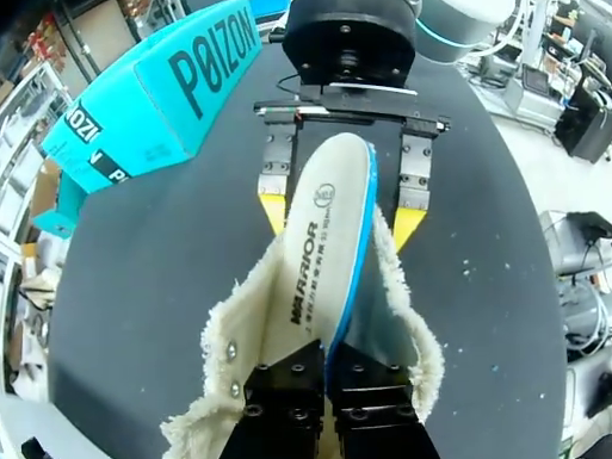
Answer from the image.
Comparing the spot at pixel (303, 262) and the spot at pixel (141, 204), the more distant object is the spot at pixel (141, 204).
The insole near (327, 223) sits 4 inches from the camera.
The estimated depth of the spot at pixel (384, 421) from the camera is 2 inches.
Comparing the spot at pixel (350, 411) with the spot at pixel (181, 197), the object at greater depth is the spot at pixel (181, 197).
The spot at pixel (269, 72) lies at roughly 16 inches from the camera.
